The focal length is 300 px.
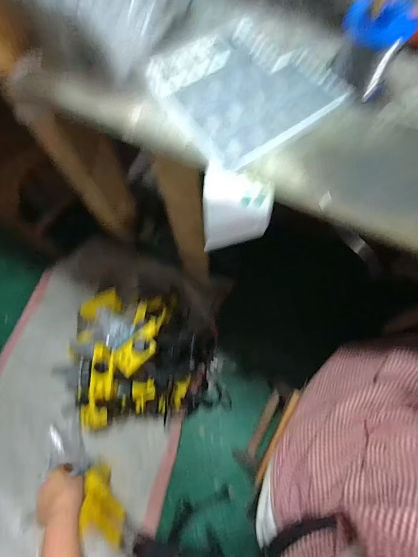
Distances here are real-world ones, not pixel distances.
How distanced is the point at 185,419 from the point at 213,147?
861 mm

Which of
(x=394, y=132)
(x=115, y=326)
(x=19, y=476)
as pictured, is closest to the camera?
(x=394, y=132)

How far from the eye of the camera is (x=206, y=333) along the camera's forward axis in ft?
3.341

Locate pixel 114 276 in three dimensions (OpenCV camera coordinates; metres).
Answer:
(-0.348, -0.008, 1.095)

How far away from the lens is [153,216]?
1048 millimetres

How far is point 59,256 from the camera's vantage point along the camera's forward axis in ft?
3.569

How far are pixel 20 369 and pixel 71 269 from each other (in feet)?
1.225

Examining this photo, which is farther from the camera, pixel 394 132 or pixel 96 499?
pixel 96 499

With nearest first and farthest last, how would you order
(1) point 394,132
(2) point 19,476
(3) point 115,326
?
(1) point 394,132
(3) point 115,326
(2) point 19,476

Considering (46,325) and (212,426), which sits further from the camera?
(46,325)

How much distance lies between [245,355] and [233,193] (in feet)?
2.575

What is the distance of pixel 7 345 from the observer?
100.0 cm

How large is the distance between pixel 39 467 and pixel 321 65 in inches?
47.36

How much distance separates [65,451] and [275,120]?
943mm

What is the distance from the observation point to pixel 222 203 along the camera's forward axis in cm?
31.6

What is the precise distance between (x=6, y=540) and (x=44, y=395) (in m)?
0.392

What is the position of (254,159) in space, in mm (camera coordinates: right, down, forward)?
(48, -123, 309)

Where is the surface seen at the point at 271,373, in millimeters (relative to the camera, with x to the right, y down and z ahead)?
(206, 315, 985)

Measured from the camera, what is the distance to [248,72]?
0.351 metres

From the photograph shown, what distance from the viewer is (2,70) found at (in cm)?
35.7

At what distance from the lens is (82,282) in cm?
114.3

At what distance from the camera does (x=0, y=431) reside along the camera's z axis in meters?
0.930
